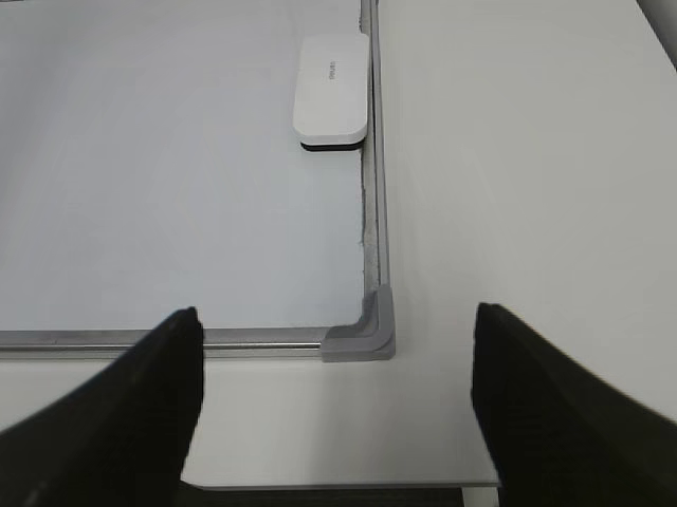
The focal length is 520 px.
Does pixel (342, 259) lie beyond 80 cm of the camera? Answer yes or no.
No.
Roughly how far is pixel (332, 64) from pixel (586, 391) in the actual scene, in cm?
45 cm.
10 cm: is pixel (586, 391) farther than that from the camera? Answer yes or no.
No.
